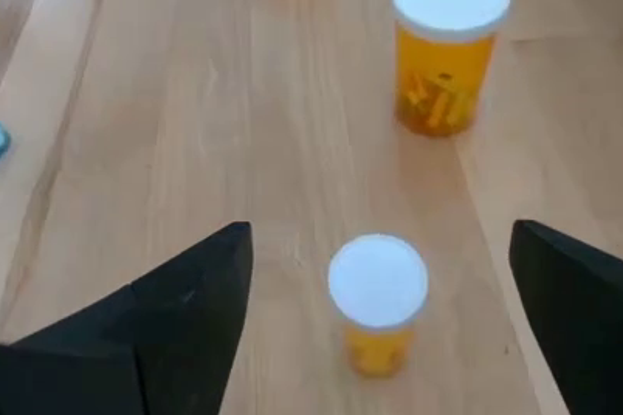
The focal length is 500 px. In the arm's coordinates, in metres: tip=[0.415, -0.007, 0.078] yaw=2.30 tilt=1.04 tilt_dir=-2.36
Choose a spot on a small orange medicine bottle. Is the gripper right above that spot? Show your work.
Small orange medicine bottle: at (377, 277)
Going straight down, the gripper lands at: (381, 287)
Error right in the picture ~ -0.001 m
Error up in the picture ~ 0.002 m
Picture right, in the arm's axes = (cos(yaw), sin(yaw)) = (cos(2.30), sin(2.30)) = (-0.666, 0.746)
Picture up, in the arm's axes = (-sin(yaw), cos(yaw)) = (-0.746, -0.666)
Move = error right * picture right + error up * picture up = -0.001 * (-0.666, 0.746) + 0.002 * (-0.746, -0.666) = (-0.001, -0.002) m
New position = tip + move = (0.415, -0.007) + (-0.001, -0.002) = (0.414, -0.009) m
Length of the move = sqrt((-0.001)**2 + (-0.002)**2) = 0.002 m
Lined up (within 0.02 m)? 0.002 < 0.02, so yes
